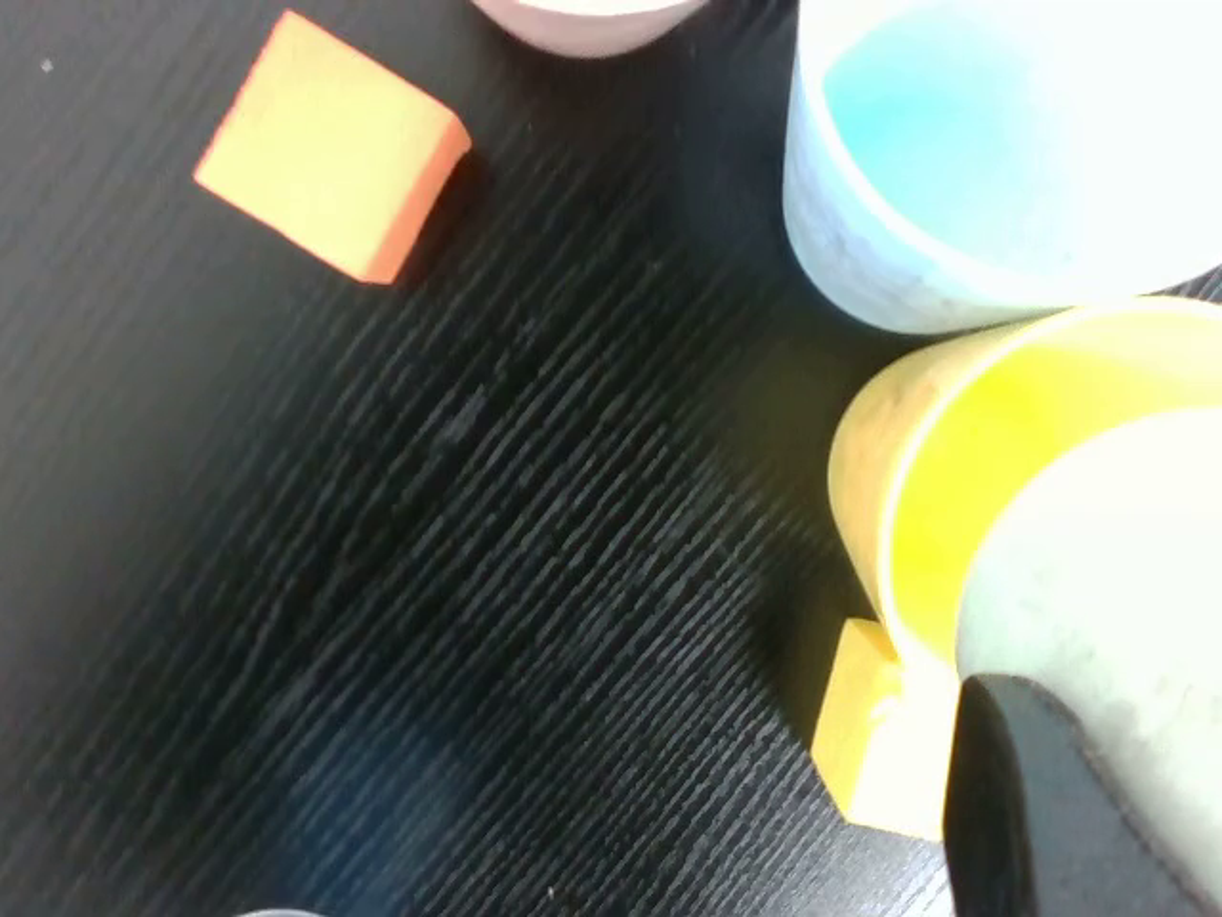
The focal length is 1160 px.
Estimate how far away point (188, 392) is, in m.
0.275
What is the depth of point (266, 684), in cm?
27.9
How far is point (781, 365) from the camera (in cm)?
27.6
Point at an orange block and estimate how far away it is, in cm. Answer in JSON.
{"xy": [337, 146], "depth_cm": 22.6}
